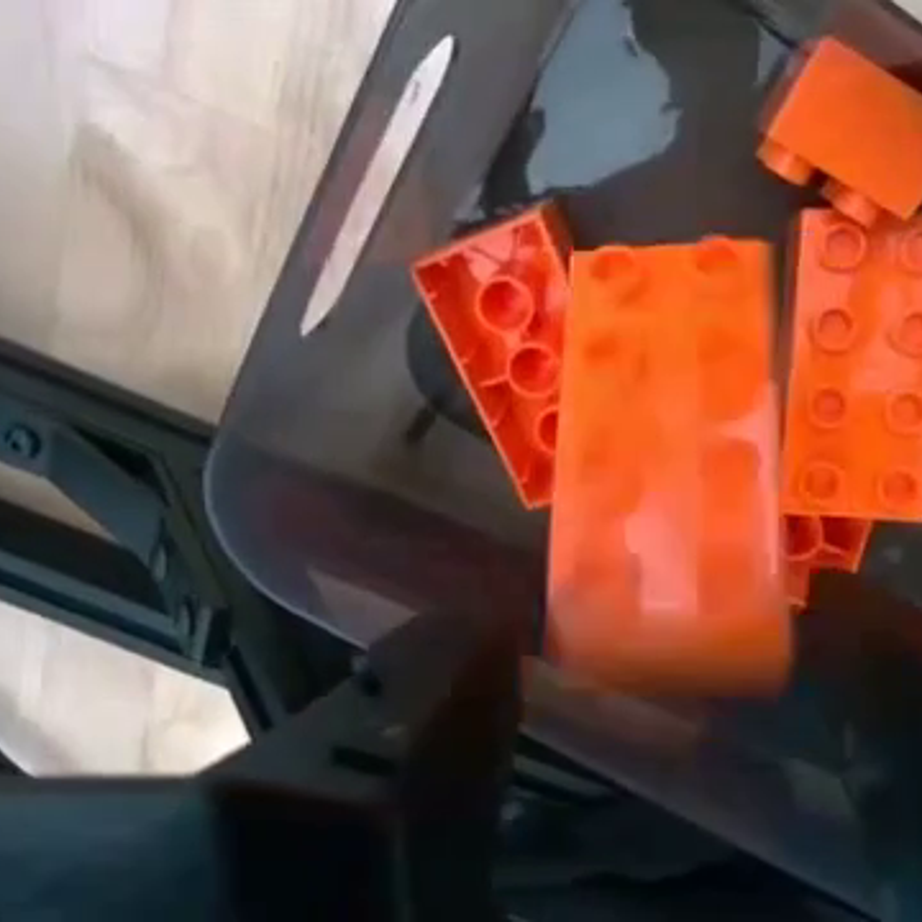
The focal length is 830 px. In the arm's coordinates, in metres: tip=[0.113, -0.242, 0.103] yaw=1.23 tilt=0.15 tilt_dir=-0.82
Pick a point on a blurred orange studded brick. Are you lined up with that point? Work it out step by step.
Blurred orange studded brick: pixel (669, 462)
Going straight down, the gripper lands at: (657, 613)
Gap right in the picture ~ 0.001 m
Gap up in the picture ~ 0.019 m
Picture right, in the arm's axes = (cos(yaw), sin(yaw)) = (cos(1.23), sin(1.23)) = (0.334, 0.942)
Picture up, in the arm's axes = (-sin(yaw), cos(yaw)) = (-0.942, 0.334)
Move = gap right * picture right + gap up * picture up = 0.001 * (0.334, 0.942) + 0.019 * (-0.942, 0.334) = (-0.018, 0.007) m
New position = tip + move = (0.113, -0.242) + (-0.018, 0.007) = (0.095, -0.235) m
Distance to move = sqrt((-0.018)**2 + 0.007**2) = 0.019 m
Lined up (within 0.02 m)? 0.019 < 0.02, so yes
